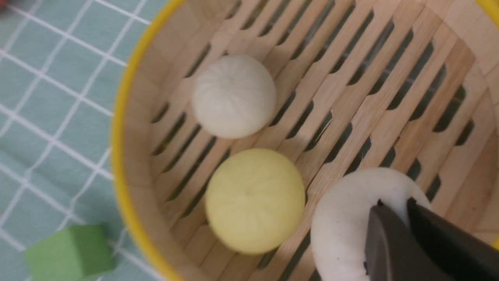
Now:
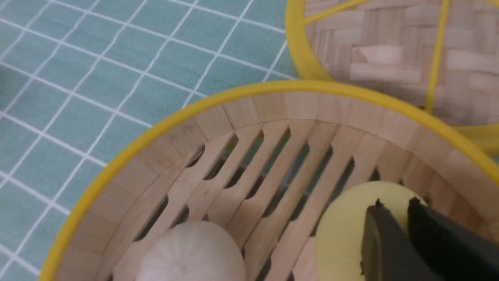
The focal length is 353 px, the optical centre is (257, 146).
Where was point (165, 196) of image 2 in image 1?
[208, 43]
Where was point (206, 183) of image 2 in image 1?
[242, 33]
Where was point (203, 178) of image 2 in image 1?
[240, 29]
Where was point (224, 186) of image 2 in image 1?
[258, 35]
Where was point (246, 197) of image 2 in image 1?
[277, 44]
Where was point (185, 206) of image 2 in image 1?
[225, 51]
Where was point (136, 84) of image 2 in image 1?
out of view
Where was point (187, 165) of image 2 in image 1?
[225, 18]
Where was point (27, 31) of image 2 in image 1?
out of view
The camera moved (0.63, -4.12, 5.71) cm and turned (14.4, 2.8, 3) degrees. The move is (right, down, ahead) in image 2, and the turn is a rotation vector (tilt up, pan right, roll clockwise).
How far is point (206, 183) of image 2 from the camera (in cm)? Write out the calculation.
In image 1: (242, 33)
Lens distortion: small
Without the rotation = (242, 33) rotated by (-14.4, -2.8, -3) degrees = (222, 126)
Disparity in y = 126 - 183 = -57 px
Pixels from centre = 126 - 146 = -20 px
Depth = (focal length · move down - pixels from centre · move ahead) / disparity = (353 · (-4.12) - (-20) · 5.71) / (-57) = (-1454.36 - (-114.2)) / (-57) = -1340.16 / (-57) = 23.5 cm
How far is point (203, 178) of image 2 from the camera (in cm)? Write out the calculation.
In image 1: (240, 29)
Lens distortion: small
Without the rotation = (240, 29) rotated by (-14.4, -2.8, -3) degrees = (220, 123)
Disparity in y = 123 - 178 = -55 px
Pixels from centre = 123 - 146 = -23 px
Depth = (focal length · move down - pixels from centre · move ahead) / disparity = (353 · (-4.12) - (-23) · 5.71) / (-55) = (-1454.36 - (-131.33)) / (-55) = -1323.03 / (-55) = 24.1 cm
